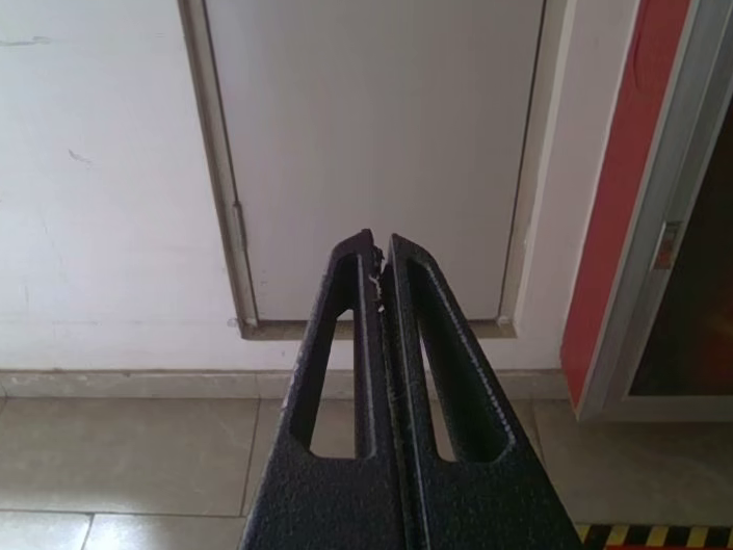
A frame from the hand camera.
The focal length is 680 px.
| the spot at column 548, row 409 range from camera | 146 cm |
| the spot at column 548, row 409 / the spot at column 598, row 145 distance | 61 cm |
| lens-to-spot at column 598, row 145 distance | 110 cm |
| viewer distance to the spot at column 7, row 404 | 150 cm |
